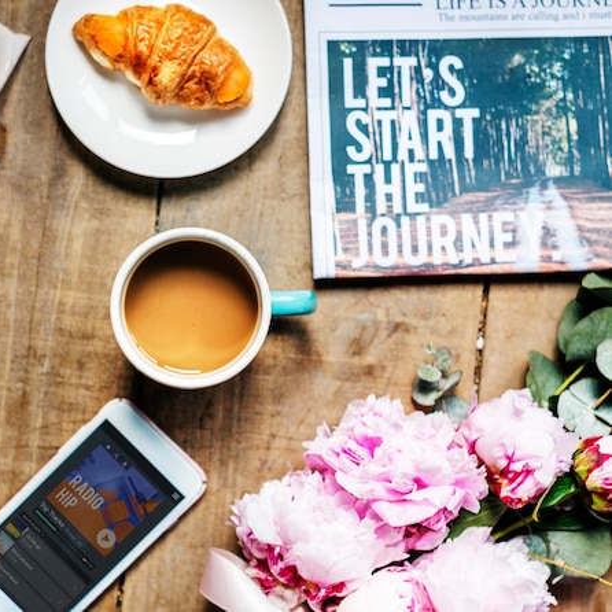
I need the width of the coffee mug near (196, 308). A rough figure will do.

roughly 0.09 m

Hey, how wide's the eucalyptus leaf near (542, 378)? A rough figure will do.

The eucalyptus leaf near (542, 378): about 0.02 m.

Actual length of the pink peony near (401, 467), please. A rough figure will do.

Estimated 0.10 m.

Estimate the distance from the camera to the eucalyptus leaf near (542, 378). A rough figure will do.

Around 0.77 m.

